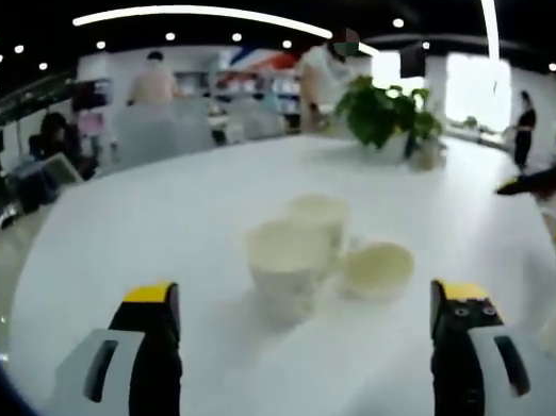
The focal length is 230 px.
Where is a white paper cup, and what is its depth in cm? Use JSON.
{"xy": [289, 251], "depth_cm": 18.4}
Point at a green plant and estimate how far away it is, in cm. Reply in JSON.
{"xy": [378, 113], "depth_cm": 64.9}
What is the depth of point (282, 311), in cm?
18.4
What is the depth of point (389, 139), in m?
0.71
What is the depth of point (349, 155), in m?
0.84
